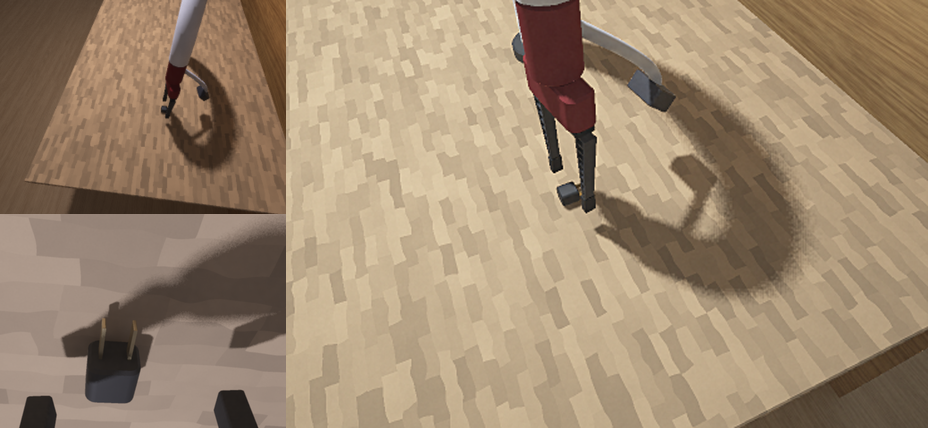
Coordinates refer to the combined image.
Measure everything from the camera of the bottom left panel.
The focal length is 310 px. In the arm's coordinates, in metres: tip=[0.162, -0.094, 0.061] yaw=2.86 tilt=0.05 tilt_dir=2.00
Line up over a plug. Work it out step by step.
Plug: at (112, 368)
Spot straight below the gripper: (133, 383)
Offset right in the image ≈ -0.009 m
Offset up in the image ≈ 0.009 m
Image right, in the arm's axes = (cos(yaw), sin(yaw)) = (cos(2.86), sin(2.86)) = (-0.961, 0.278)
Image up, in the arm's axes = (-sin(yaw), cos(yaw)) = (-0.278, -0.961)
Move = offset right × image right + offset up × image up = -0.009 × (-0.961, 0.278) + 0.009 × (-0.278, -0.961) = (0.006, -0.011) m
Target = tip + move = (0.162, -0.094) + (0.006, -0.011) = (0.168, -0.105) m
Distance to move = √(0.006² + (-0.011)²) = 0.013 m
Lined up before moving (within 0.02 m)? 0.013 < 0.02, so yes
